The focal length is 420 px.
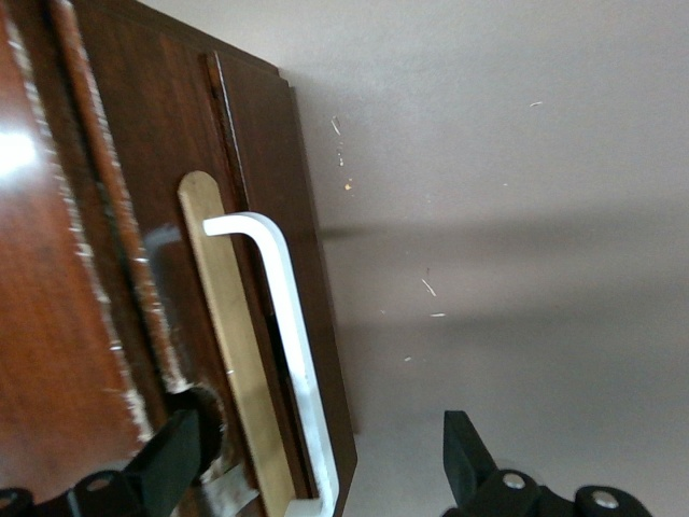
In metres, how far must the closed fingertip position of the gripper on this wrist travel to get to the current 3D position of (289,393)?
0.064

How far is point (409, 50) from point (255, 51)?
114 millimetres

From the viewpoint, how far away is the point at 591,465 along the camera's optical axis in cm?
34.2

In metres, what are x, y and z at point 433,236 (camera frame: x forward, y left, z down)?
(0.317, -0.065, -0.020)

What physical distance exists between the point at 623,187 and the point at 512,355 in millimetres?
145

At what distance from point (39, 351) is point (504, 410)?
323 millimetres

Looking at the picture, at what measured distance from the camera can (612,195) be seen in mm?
284

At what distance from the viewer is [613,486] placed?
1.125 ft

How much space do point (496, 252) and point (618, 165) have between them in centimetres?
9.7

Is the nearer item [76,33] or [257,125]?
[76,33]

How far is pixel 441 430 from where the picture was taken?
1.188ft

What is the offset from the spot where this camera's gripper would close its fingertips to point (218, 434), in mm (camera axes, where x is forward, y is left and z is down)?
(11, 44, 10)

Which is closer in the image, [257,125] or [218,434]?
[218,434]

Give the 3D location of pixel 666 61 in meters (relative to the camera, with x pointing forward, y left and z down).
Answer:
(0.257, -0.198, -0.125)

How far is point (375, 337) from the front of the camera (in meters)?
0.351

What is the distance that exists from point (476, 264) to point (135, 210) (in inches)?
9.58

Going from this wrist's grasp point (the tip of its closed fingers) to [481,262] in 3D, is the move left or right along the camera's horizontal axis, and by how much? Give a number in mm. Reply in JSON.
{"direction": "right", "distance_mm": 111}

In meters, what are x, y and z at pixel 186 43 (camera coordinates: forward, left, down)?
(0.188, 0.073, -0.100)

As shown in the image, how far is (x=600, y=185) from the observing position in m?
0.284

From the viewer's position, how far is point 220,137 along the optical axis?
20.4cm

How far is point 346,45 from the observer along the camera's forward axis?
0.964 ft

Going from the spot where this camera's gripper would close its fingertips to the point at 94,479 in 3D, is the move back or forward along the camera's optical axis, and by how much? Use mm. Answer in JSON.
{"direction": "back", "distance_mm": 60}

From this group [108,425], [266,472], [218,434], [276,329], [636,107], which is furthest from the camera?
[636,107]

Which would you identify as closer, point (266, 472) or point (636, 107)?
point (266, 472)

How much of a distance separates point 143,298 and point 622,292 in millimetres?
311

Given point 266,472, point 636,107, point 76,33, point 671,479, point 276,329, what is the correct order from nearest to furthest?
point 76,33 → point 266,472 → point 276,329 → point 636,107 → point 671,479

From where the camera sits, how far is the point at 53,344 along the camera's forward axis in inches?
5.82
